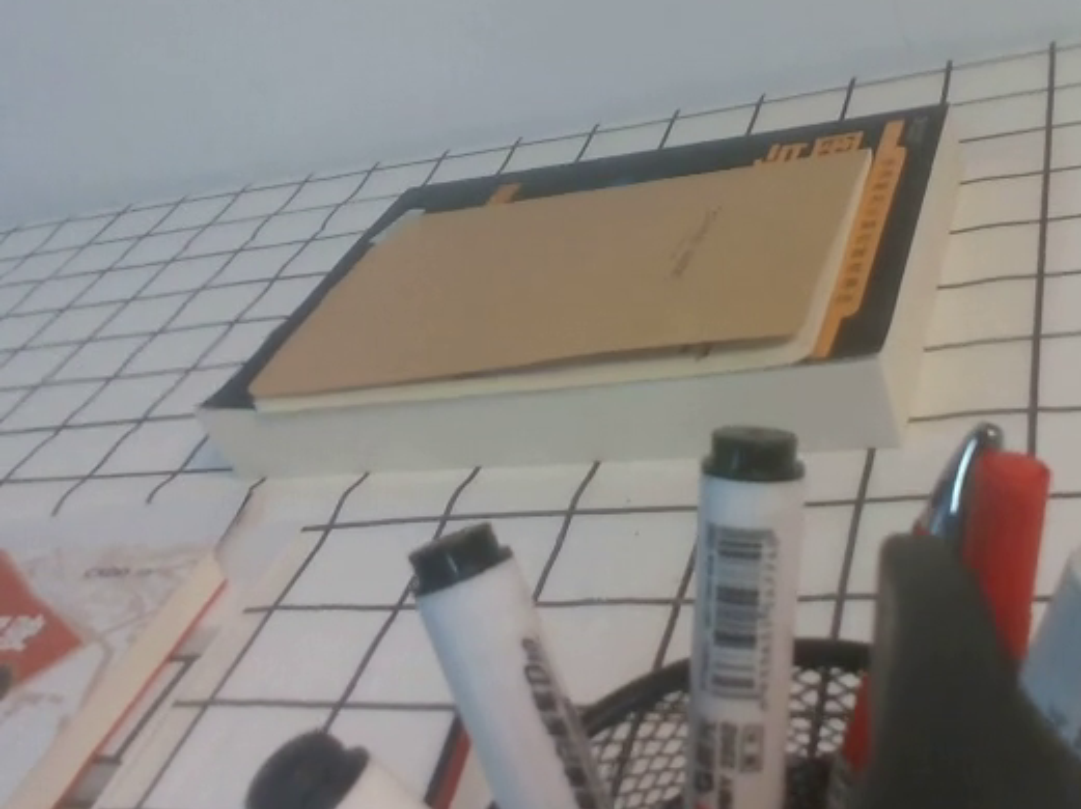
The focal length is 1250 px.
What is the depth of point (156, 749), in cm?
37.5
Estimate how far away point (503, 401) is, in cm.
42.5
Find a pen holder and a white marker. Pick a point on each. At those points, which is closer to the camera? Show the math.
Pen holder: at (638, 722), depth ≈ 19.9 cm
White marker: at (750, 525), depth ≈ 17.7 cm
Comparison: 17.7 < 19.9
Closer to the camera: white marker
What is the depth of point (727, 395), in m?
0.396
